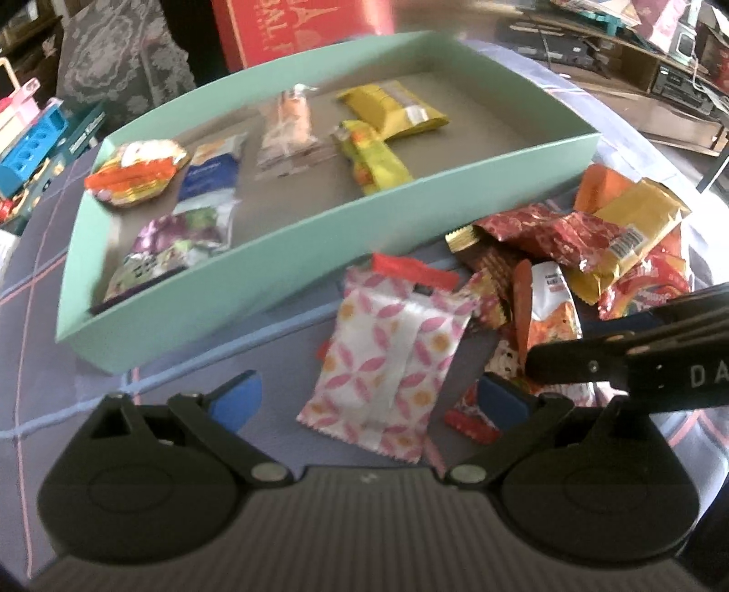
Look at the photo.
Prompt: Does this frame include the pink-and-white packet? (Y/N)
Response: Y.

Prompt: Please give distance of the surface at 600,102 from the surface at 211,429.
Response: Around 53.2 cm.

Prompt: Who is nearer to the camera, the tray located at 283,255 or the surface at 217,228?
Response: The closer one is the tray located at 283,255.

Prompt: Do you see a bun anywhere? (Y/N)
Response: N.

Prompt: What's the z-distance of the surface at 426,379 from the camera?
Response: Close to 14.6 cm.

